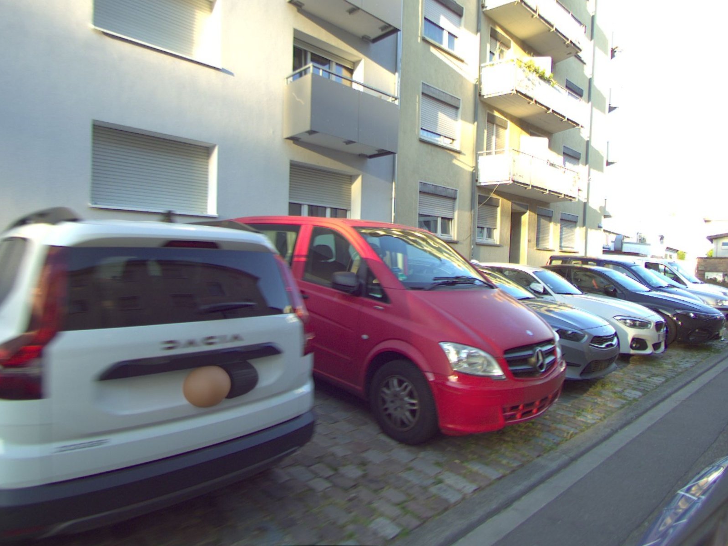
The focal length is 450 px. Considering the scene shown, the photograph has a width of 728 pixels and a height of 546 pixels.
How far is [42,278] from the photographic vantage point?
178 cm

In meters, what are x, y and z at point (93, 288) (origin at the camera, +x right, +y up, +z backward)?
(-1.17, -0.07, -1.87)

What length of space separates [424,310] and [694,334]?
7681mm

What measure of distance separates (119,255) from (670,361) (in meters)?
8.38

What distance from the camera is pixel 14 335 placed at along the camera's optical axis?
109 inches

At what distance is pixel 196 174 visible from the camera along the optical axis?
8615 mm

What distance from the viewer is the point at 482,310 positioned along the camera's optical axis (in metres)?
3.89

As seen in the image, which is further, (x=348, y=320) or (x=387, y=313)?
(x=348, y=320)

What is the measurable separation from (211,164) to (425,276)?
621 centimetres

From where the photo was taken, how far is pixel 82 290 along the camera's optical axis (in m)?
1.82

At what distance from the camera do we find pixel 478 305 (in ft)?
13.0

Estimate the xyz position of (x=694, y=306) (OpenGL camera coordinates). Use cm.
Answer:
(619, -61, -901)

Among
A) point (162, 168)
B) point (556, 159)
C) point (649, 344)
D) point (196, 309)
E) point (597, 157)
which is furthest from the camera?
point (597, 157)

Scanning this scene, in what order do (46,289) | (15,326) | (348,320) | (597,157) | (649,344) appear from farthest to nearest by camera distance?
1. (597,157)
2. (649,344)
3. (348,320)
4. (15,326)
5. (46,289)

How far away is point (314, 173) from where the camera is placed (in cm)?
1068

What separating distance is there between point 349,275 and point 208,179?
19.2 ft

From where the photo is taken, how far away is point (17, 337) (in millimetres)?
2743

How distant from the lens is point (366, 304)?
4.10 m

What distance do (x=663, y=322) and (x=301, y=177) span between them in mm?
7425

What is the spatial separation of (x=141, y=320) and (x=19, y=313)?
0.93 metres

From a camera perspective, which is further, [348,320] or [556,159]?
[556,159]

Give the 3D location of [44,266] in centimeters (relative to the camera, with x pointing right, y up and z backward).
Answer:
(-134, 2, -180)

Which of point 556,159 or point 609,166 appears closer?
point 556,159
